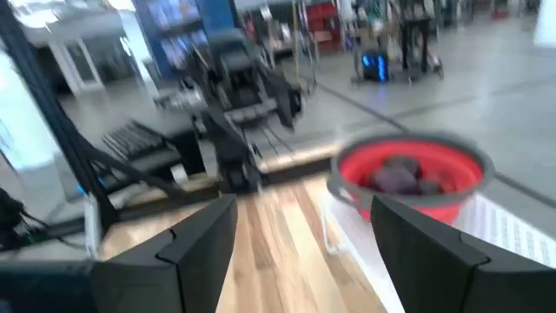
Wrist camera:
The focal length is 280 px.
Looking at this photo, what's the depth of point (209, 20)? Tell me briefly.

92.3 centimeters.

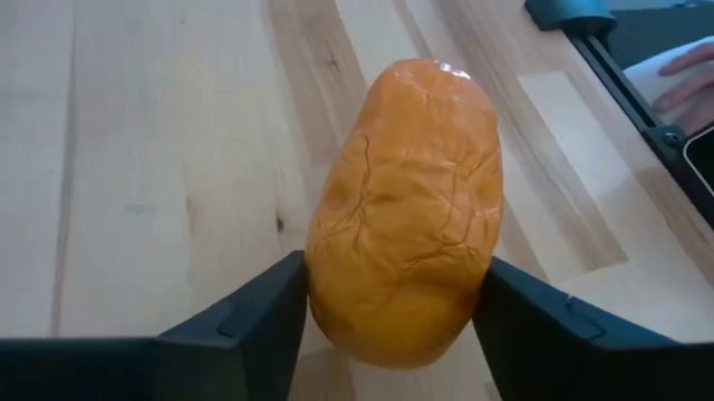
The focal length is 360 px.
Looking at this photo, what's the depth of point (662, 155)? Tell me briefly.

18.3 centimeters.

